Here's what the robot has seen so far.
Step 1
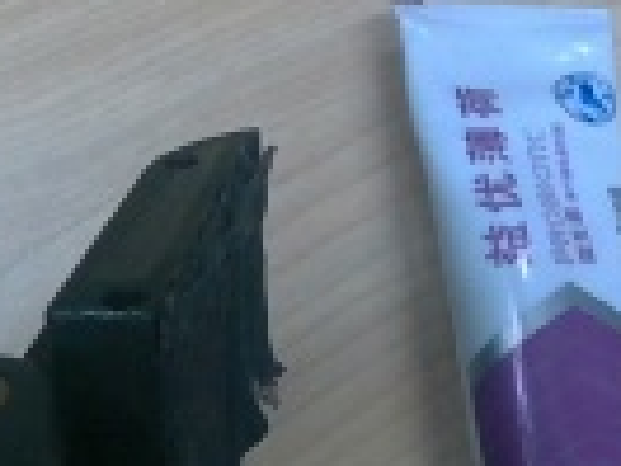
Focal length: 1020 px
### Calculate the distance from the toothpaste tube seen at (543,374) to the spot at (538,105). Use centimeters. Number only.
5.3

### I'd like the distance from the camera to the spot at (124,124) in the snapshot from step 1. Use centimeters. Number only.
20.7

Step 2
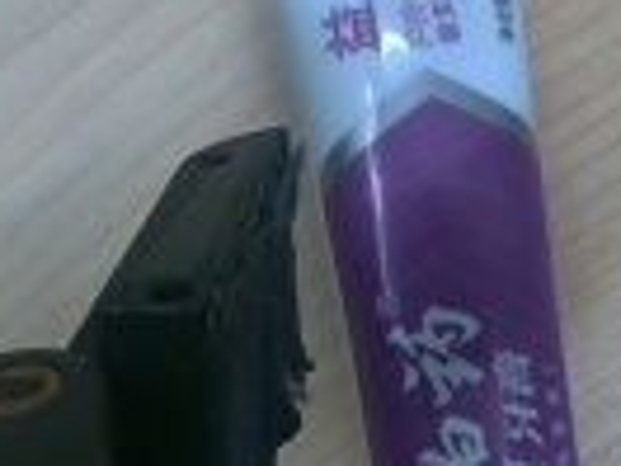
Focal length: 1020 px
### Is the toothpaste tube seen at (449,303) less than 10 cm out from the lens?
no

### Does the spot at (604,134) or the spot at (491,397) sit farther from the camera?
spot at (604,134)

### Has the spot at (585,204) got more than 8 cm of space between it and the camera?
yes

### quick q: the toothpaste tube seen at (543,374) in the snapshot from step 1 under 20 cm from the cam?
yes

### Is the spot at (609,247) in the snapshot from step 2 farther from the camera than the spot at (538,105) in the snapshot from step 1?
no

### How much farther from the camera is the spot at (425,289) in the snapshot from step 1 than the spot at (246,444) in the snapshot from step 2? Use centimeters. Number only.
11.1

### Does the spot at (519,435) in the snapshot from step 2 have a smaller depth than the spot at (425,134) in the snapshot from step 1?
yes

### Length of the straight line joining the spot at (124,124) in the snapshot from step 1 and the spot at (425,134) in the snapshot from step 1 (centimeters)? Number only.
6.1

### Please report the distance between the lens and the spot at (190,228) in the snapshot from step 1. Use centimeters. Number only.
8.7

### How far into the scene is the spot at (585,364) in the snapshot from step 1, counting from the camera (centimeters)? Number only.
16.9

